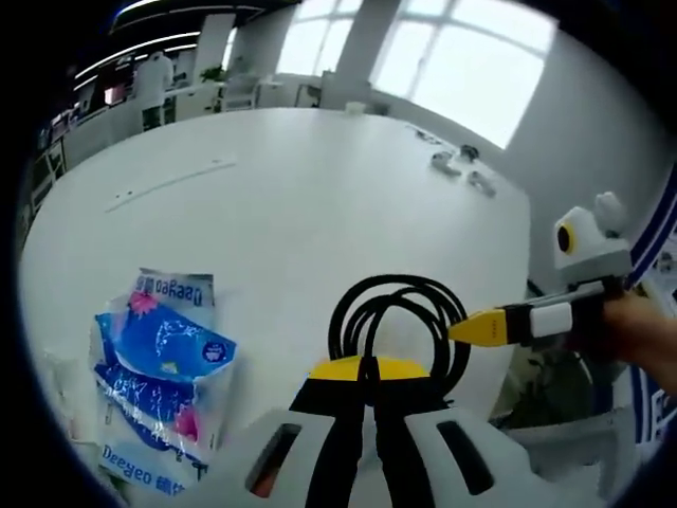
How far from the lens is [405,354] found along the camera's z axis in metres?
0.203

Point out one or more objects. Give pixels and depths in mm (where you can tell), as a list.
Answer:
- white table (317, 201): 344 mm
- blue plastic packet (157, 369)
- thin white strip (169, 182)
- coiled black cable (396, 315)

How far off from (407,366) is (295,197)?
0.311m

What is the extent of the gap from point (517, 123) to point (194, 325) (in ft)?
7.527

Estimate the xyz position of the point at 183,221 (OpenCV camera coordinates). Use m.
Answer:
(-0.241, -0.052, 0.232)

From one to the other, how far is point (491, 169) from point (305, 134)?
1.302m

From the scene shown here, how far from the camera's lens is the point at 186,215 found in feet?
0.793

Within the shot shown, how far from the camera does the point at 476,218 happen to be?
1.641ft

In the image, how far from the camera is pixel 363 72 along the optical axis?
6.636 feet

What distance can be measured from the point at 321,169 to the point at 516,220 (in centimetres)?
66.5

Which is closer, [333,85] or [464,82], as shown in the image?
[333,85]

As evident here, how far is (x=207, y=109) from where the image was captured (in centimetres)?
188.0

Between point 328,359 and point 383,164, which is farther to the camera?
point 383,164

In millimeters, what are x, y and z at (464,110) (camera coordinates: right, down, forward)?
(994, -1418, 1610)

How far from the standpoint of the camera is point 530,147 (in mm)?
1335

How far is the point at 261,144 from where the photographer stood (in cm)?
46.4

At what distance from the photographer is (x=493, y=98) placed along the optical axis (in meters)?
1.368

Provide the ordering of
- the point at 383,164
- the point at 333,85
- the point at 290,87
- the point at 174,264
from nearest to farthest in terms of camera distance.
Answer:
the point at 174,264
the point at 383,164
the point at 333,85
the point at 290,87
